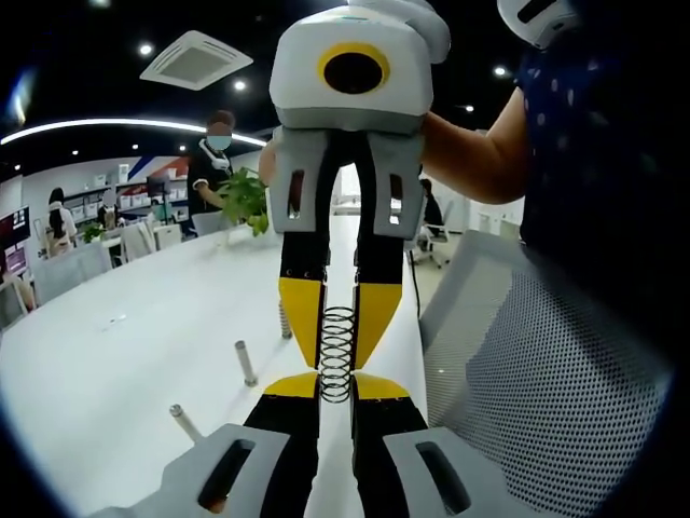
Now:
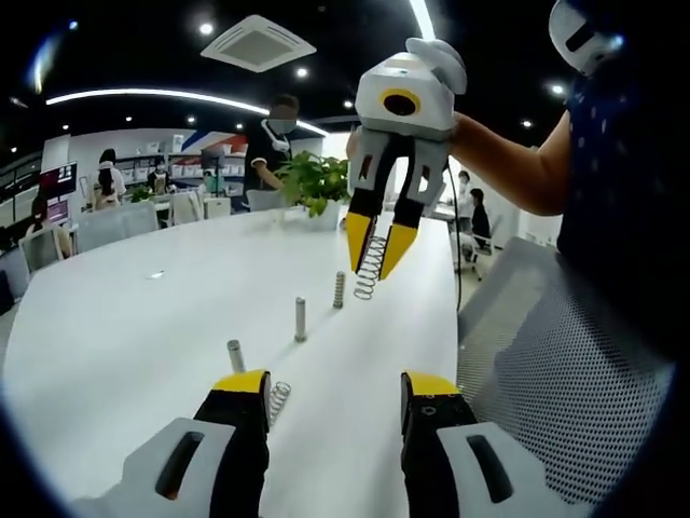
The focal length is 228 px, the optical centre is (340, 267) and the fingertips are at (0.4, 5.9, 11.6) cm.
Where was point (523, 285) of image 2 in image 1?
[486, 278]
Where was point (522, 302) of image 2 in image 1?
[487, 298]
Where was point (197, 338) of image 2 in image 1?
[154, 392]
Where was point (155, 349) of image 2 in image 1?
[120, 408]
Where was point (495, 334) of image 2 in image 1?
[461, 338]
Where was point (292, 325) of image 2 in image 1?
[240, 368]
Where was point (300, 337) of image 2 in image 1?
[250, 380]
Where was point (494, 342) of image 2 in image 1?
[461, 348]
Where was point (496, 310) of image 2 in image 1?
[460, 309]
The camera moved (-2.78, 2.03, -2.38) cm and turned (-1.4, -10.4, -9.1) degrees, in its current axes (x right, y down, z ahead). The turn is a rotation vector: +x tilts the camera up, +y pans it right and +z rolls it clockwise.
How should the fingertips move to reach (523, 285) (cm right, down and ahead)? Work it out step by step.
Same point in image 1: (486, 278)
Lens distortion: too large to triangulate
Depth by eye ~ 23.1 cm
Right of the camera ~ 24.3 cm
Down from the camera ~ 2.3 cm
From the fingertips = (right, down, depth) - fingertips = (24.3, 2.3, 23.1) - (0.4, 5.9, 11.6) = (23.9, -3.6, 11.5) cm
If I closed now, would that point be between the fingertips? no
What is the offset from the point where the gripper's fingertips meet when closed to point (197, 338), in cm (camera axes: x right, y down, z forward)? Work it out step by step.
Same point in image 1: (154, 392)
Lens distortion: too large to triangulate
Depth by eye ~ 24.0 cm
Right of the camera ~ -18.3 cm
Down from the camera ~ 9.0 cm
From the fingertips = (right, down, depth) - fingertips = (-18.3, 9.0, 24.0) - (0.4, 5.9, 11.6) = (-18.7, 3.1, 12.4) cm
If I closed now, would that point be between the fingertips? no
